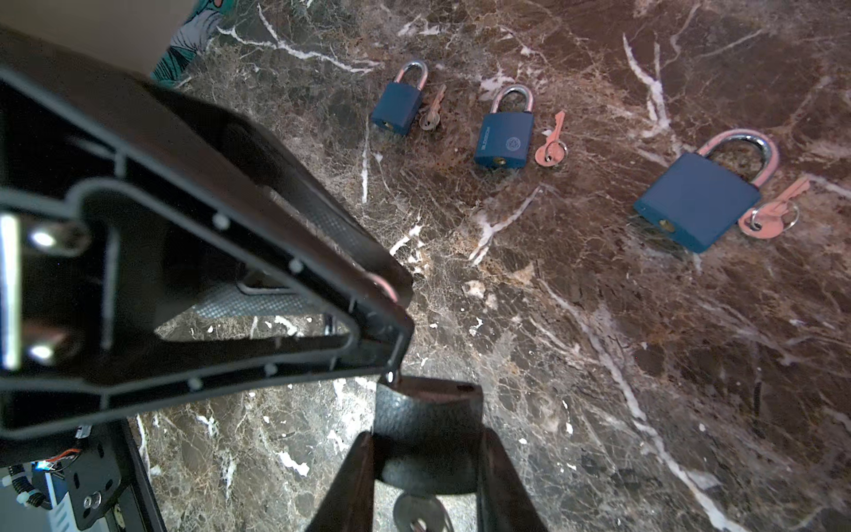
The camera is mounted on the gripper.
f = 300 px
Tell me the move, in the camera's own directions (left/right, up/down, forward/back), that brings the key at (430, 120) to where the small blue padlock at (397, 107) is. In centimetres, please.
Left by 2.8 cm, up by 1.1 cm, forward by 0.2 cm.

Relative to the camera, is the key closer or farther than the shackle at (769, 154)?
Farther.

Toward which side of the frame must the small blue padlock be moved to get to the shackle? Say left or right.
Right.

